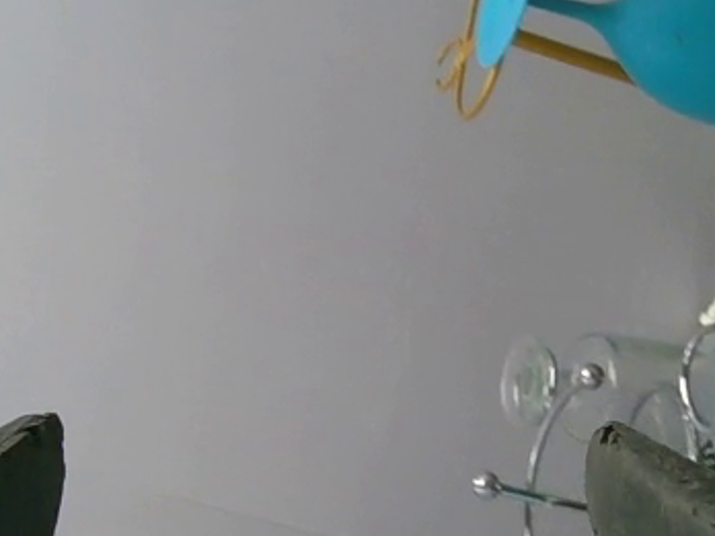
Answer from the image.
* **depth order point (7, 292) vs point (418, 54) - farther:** point (418, 54)
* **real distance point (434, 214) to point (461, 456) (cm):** 20.1
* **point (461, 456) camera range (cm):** 71.6
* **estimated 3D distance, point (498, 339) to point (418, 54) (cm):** 25.2
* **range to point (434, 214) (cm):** 75.0
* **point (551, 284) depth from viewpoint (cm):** 76.2
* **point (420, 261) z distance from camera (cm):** 73.9
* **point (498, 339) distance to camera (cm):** 74.2
